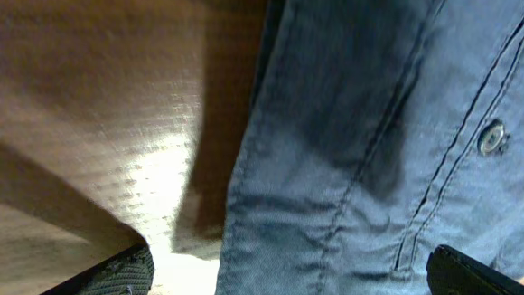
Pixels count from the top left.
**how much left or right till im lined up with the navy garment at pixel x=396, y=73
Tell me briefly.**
Probably 3.6 cm right.

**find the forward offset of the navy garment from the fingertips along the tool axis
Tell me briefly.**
3.0 cm more.

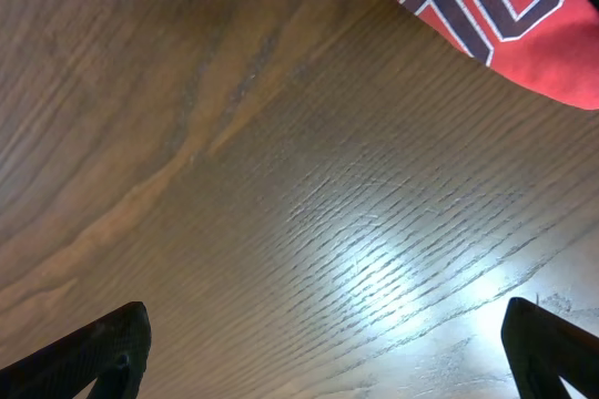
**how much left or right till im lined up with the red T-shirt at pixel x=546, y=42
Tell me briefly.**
Probably 9.5 cm right.

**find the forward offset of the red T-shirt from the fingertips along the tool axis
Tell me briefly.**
9.6 cm more.

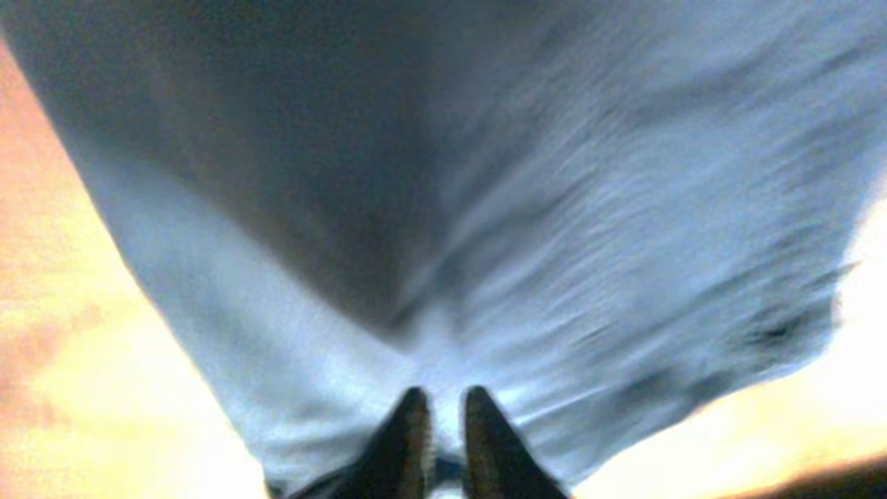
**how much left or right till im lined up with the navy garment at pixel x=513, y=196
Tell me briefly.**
Probably 2.2 cm right.

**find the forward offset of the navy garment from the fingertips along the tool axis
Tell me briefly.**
6.2 cm more.

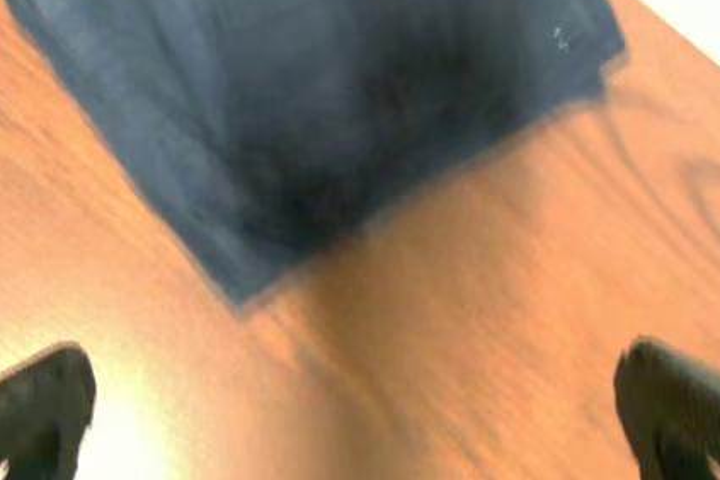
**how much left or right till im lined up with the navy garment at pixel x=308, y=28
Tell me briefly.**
Probably 2.4 cm left.

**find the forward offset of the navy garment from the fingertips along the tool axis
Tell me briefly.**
22.2 cm more.

